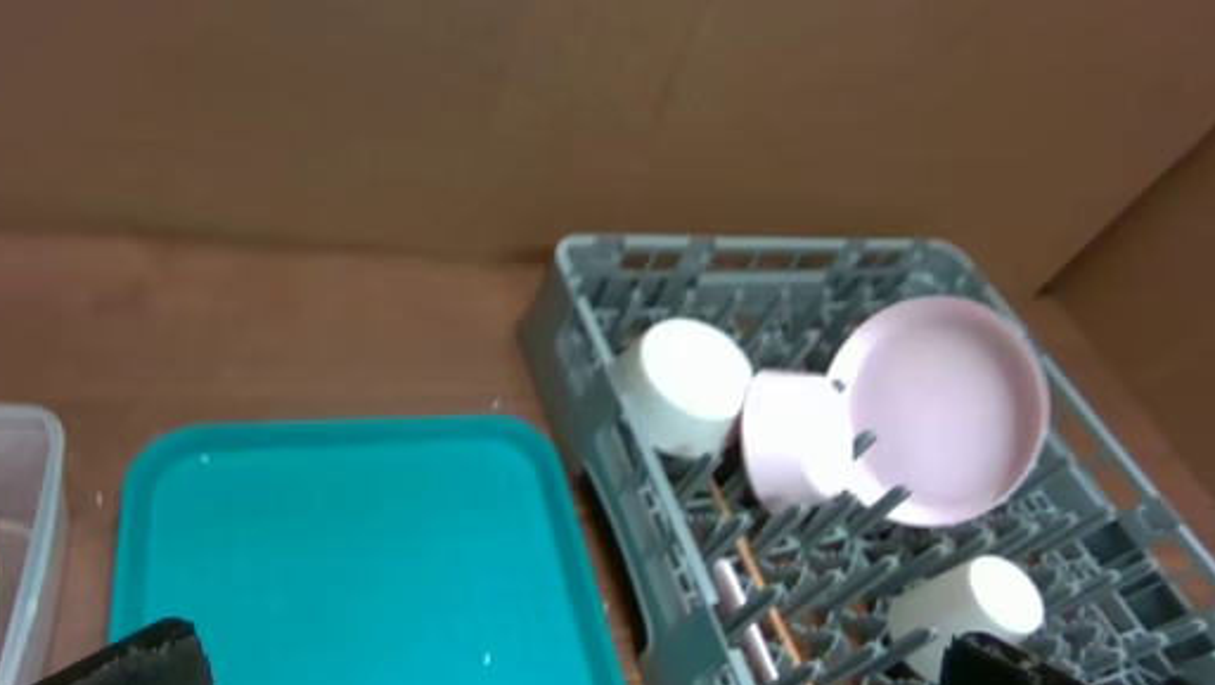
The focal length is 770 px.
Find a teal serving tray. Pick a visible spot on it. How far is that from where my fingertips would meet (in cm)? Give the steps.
Where the fingertips would meet: pixel (568, 661), depth ≈ 9.5 cm
Teal serving tray: pixel (363, 579), depth ≈ 51.2 cm
Ahead = object depth - fingertip depth = 51.2 - 9.5 = 41.7 cm
Right of the fingertips ≈ -14.1 cm
Down from the fingertips ≈ 9.3 cm
Total distance = sqrt(ahead^2 + right^2 + down^2) = sqrt(41.7^2 + (-14.1)^2 + 9.3^2) = 45.0 cm
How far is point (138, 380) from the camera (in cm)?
55.4
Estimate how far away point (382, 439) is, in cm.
57.9
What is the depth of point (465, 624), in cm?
51.5
